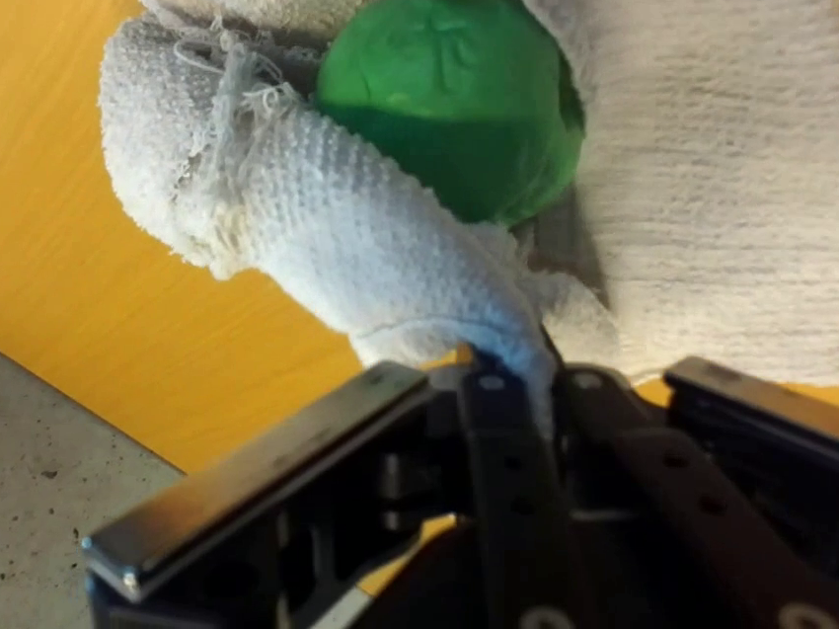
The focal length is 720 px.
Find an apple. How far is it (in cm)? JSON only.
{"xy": [452, 101], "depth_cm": 18.8}
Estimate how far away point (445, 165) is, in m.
0.193
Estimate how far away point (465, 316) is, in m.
0.155
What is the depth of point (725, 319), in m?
0.266
